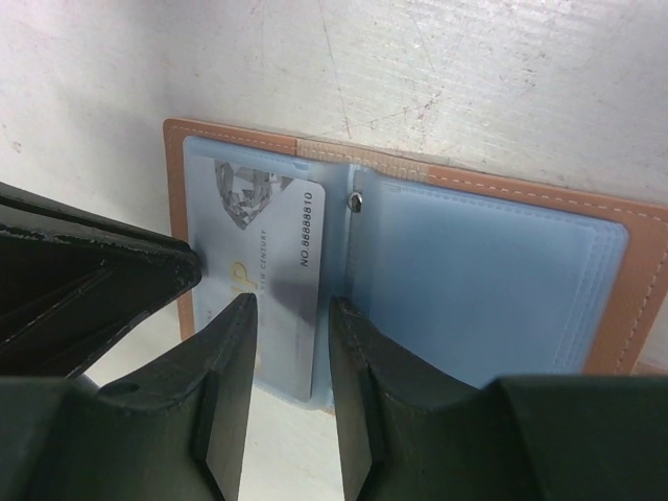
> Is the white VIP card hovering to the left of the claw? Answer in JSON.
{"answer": true}
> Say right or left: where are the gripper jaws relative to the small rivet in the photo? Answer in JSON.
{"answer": "left"}
